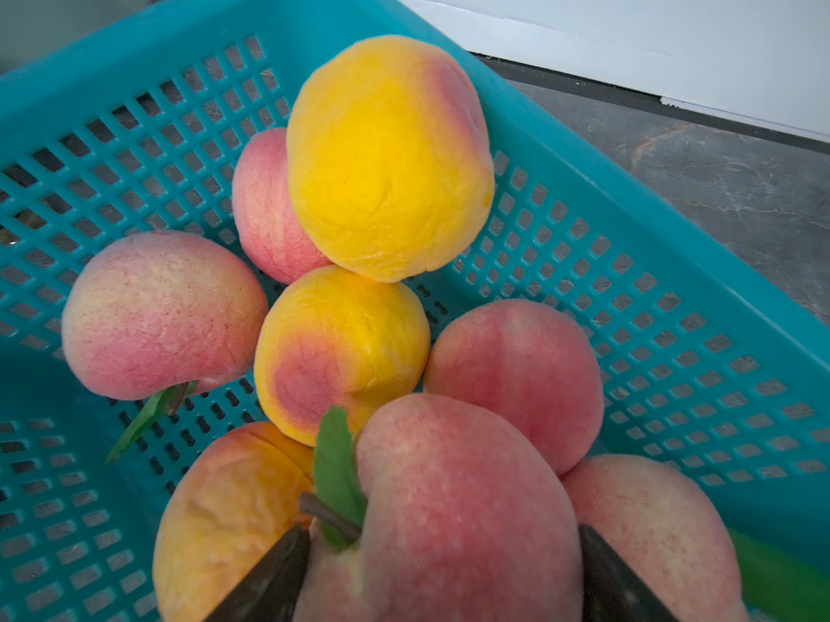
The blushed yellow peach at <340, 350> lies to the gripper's left.
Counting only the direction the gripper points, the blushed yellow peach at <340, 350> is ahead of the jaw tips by 0.05 metres.
